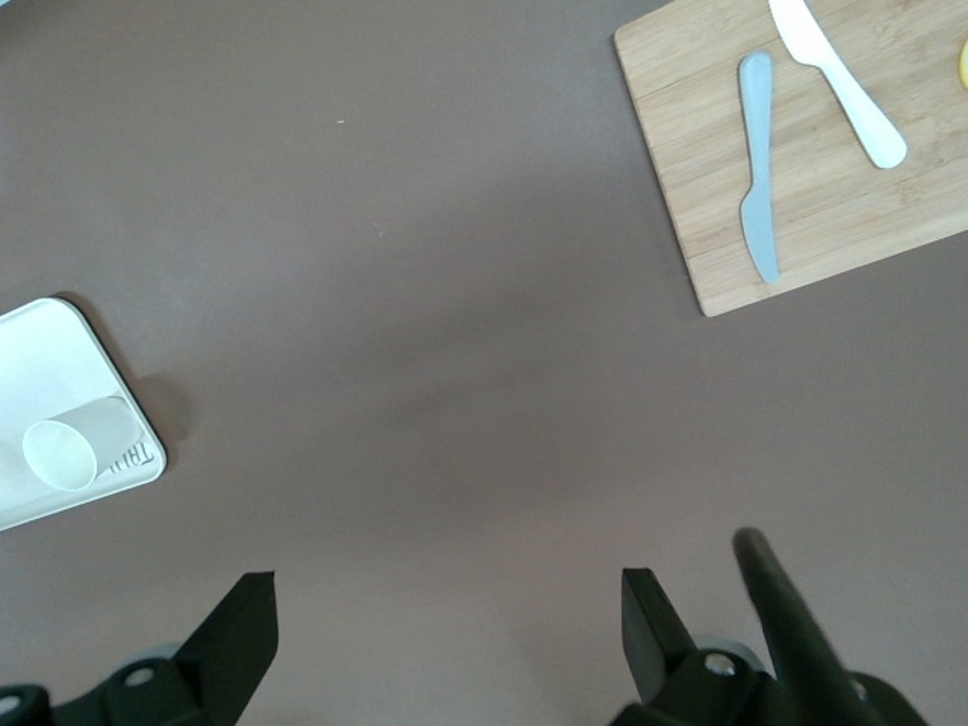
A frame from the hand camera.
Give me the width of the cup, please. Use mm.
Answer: 68 millimetres
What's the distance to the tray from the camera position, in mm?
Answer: 623 millimetres
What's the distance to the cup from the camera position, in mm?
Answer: 562 millimetres
